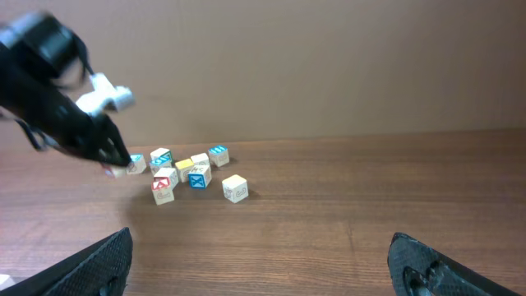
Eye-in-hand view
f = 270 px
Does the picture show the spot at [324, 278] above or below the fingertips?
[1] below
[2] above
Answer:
1
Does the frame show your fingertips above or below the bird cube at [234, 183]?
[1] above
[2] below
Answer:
2
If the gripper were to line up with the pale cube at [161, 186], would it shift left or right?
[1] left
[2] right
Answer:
1
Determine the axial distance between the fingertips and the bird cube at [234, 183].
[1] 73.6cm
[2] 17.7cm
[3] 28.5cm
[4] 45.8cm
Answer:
3
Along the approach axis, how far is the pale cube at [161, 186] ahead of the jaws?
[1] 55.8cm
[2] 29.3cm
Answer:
2
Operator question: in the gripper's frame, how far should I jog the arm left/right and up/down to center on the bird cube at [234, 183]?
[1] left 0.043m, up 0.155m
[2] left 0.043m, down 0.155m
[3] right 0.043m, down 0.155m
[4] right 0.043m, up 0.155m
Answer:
2
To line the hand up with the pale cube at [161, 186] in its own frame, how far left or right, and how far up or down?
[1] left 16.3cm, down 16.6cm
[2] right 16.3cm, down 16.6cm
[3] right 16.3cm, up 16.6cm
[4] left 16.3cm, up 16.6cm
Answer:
1
